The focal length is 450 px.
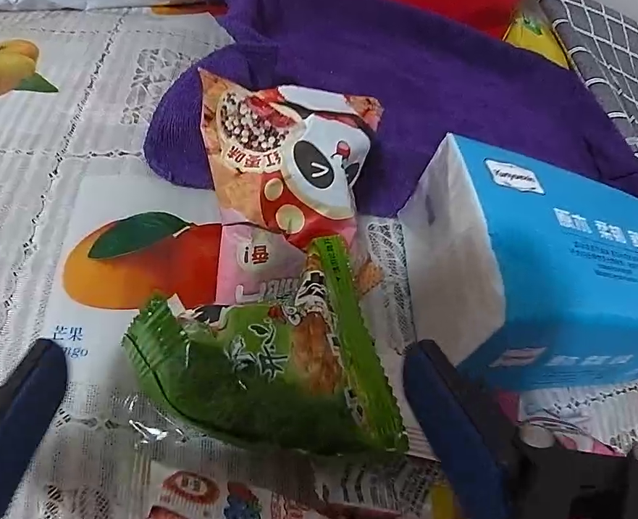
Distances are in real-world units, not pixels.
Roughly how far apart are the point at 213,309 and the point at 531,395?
15.4 centimetres

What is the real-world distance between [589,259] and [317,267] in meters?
0.109

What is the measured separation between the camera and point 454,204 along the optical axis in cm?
16.5

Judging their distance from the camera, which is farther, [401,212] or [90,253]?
[401,212]

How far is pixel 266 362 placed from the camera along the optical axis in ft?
0.297

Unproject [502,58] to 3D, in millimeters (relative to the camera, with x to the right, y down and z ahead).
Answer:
(174, -175, 353)

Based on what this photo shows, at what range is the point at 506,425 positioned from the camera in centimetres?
7.9

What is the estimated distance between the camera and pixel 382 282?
0.192m

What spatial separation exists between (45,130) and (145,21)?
13.1cm

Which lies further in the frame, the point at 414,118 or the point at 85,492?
the point at 414,118

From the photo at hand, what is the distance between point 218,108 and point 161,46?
0.537 feet

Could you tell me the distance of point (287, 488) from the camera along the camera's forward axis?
131 mm

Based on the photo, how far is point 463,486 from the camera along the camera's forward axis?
3.13 inches

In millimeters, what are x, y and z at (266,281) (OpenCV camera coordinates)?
(-17, 7, 146)

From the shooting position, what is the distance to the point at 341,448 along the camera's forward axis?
0.373 feet

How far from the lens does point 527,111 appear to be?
1.123 feet

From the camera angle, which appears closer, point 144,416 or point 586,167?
point 144,416
